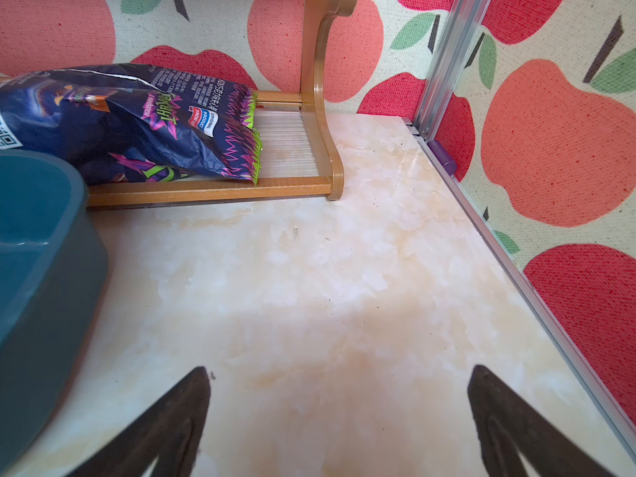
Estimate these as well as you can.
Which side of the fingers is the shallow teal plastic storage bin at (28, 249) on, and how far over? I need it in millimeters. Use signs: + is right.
-211
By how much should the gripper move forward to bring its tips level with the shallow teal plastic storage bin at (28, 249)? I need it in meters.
0.092
